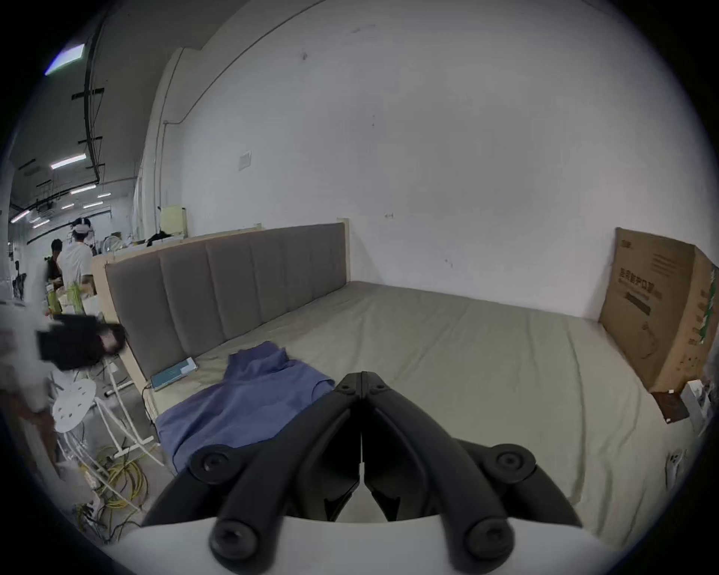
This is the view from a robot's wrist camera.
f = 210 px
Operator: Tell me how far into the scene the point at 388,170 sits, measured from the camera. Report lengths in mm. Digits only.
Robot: 1017
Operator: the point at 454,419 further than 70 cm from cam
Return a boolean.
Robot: False
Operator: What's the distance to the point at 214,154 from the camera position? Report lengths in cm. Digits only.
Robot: 180.2
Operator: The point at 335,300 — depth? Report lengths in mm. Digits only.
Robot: 1001
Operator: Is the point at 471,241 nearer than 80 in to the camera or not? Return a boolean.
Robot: True
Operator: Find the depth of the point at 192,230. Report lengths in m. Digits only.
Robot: 2.590
